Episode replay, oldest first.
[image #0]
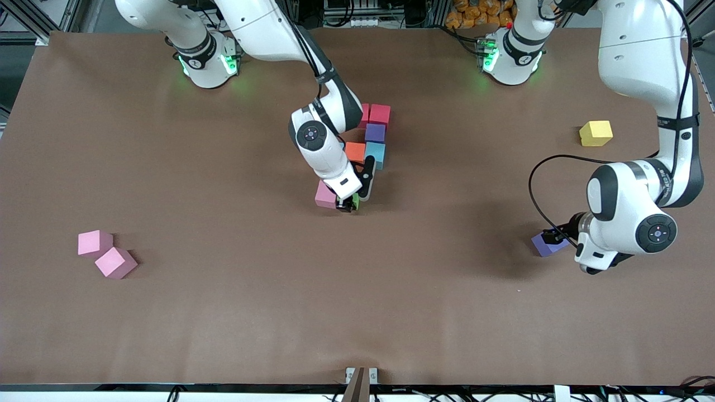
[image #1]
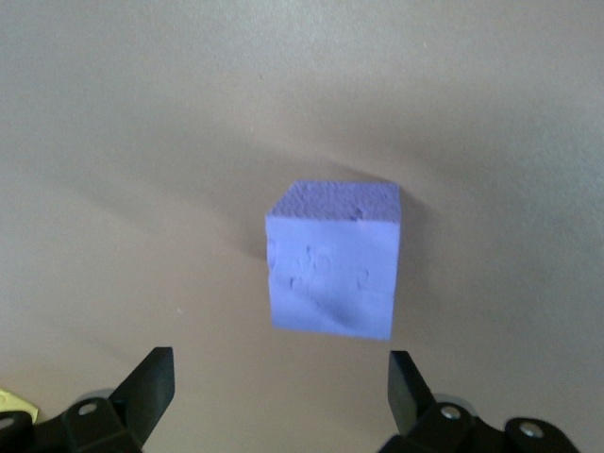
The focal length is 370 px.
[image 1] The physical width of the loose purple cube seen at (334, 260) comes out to 5.9 centimeters.
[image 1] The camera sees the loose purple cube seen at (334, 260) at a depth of 16.4 centimeters.
